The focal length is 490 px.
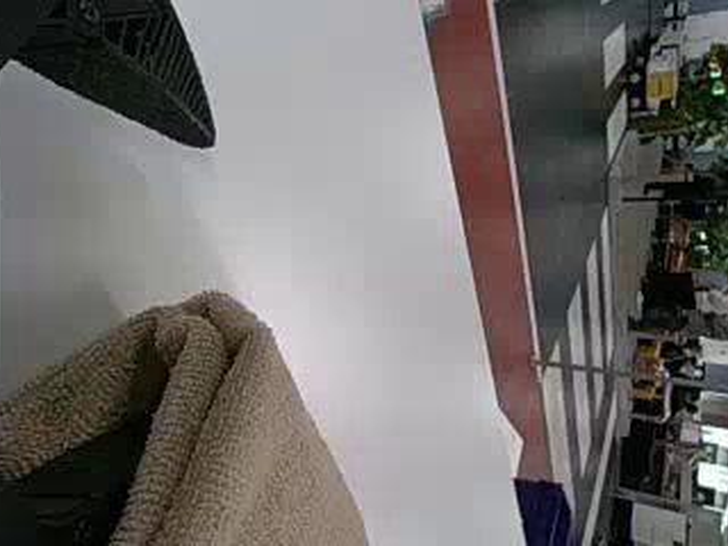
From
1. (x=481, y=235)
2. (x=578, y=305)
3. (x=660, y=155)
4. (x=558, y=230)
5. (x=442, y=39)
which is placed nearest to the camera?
(x=442, y=39)

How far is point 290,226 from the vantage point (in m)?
0.248

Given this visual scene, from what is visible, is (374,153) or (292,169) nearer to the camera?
(292,169)

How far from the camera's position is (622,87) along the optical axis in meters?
6.387

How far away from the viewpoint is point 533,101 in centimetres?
325.3

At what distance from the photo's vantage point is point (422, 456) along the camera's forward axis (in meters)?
0.375

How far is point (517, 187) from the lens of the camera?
306.4 centimetres

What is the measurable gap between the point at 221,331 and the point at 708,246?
10377 millimetres

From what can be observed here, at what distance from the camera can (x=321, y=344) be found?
0.272m

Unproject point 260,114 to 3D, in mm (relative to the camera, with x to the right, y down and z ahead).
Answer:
(-47, -72, 229)

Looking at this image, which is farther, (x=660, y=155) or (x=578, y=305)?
(x=660, y=155)

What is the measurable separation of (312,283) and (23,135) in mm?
140

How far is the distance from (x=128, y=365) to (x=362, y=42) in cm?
21.9

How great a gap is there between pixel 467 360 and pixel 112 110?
0.344 metres

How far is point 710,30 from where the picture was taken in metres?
8.632

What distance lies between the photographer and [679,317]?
656.4 cm

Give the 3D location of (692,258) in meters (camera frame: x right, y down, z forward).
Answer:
(5.983, -0.271, 8.409)

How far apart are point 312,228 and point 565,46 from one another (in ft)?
14.450

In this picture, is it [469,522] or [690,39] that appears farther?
[690,39]

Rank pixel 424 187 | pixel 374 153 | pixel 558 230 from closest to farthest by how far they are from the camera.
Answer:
pixel 374 153, pixel 424 187, pixel 558 230

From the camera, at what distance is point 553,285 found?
3.836 metres

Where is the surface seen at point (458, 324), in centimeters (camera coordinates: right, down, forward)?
(8.1, 4.3, 41.4)

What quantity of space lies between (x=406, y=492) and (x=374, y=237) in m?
0.189
